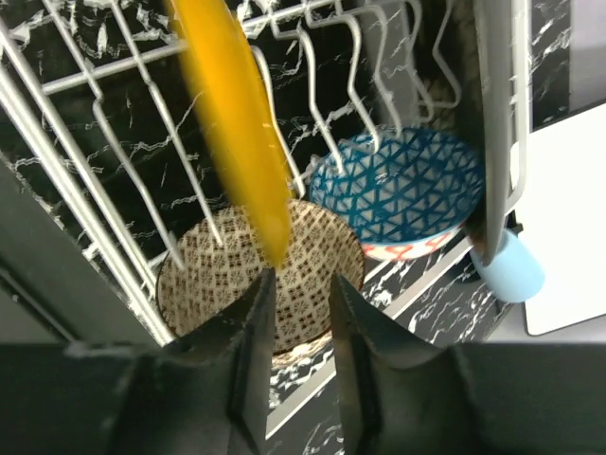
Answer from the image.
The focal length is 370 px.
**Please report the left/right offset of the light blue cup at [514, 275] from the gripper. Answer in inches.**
10.8 in right

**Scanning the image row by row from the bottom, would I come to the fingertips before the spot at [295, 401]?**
Nope

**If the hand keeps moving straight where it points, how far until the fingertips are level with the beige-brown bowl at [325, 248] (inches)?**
2.4 in

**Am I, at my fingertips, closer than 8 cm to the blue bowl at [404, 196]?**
Nope

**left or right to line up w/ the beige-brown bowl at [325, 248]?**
Right

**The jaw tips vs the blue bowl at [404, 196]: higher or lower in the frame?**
Lower

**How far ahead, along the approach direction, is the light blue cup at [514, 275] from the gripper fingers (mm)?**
185 mm

